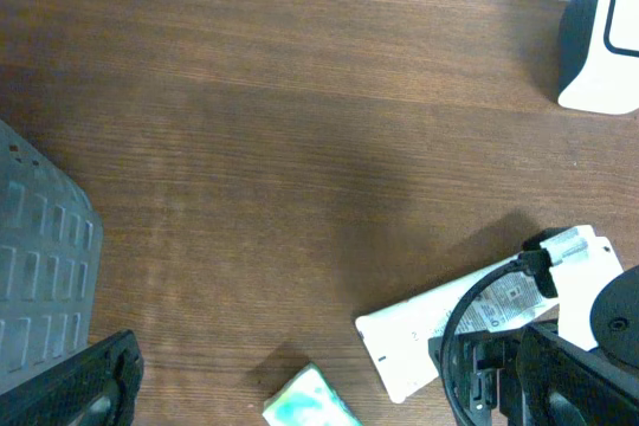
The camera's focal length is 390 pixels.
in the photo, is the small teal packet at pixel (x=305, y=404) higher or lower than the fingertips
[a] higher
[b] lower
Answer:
[b] lower
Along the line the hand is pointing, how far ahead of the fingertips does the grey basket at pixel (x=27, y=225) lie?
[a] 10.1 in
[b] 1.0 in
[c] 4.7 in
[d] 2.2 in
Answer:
[c] 4.7 in
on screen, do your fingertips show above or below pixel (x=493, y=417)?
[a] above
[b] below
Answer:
[a] above
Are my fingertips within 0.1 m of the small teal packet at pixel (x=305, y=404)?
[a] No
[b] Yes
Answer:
[a] No
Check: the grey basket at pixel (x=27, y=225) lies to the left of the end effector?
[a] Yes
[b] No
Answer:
[a] Yes
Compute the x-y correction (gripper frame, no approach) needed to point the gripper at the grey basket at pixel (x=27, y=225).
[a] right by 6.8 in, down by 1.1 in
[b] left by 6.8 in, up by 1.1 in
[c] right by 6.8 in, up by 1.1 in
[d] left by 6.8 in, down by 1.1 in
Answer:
[d] left by 6.8 in, down by 1.1 in
